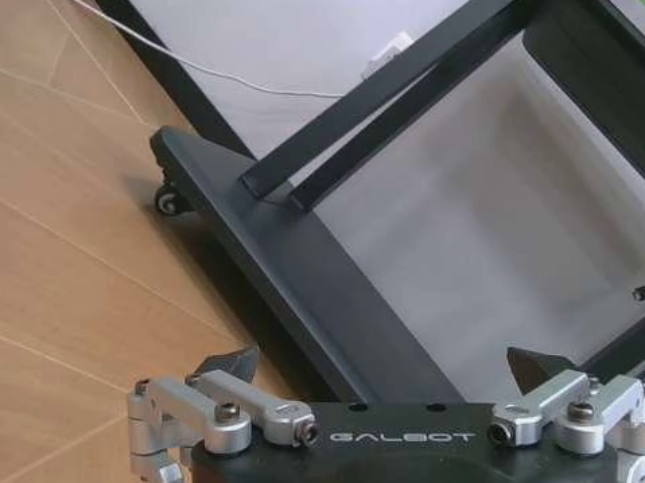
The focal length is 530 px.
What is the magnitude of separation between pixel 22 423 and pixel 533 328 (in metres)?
0.827

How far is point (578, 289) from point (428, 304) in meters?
0.266

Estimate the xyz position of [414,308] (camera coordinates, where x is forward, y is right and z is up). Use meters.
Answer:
(0.972, 0.172, -0.125)

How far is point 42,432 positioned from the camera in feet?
1.033

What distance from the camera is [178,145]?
609mm

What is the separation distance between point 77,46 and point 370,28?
507 millimetres

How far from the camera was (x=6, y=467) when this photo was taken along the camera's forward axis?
0.284 m

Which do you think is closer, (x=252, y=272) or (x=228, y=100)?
(x=252, y=272)

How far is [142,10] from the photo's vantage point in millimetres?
1108

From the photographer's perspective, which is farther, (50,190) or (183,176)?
(183,176)

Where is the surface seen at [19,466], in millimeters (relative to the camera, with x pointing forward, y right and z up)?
(290, -160, -119)

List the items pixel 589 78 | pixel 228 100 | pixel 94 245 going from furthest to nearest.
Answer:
pixel 228 100 → pixel 589 78 → pixel 94 245

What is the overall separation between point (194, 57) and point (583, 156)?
0.776 m

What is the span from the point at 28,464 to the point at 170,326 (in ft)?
0.695

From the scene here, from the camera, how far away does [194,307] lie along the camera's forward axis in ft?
1.856

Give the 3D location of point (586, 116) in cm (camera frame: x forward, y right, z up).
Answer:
(86.3, 45.0, 21.3)

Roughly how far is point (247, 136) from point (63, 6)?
1.239ft

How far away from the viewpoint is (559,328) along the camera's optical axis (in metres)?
0.913

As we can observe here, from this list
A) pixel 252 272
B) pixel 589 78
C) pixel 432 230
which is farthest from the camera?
pixel 432 230

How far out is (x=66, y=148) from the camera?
0.581 meters

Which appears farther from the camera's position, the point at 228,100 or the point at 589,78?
the point at 228,100

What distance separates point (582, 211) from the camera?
0.902 m

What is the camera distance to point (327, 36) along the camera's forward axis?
1013 millimetres
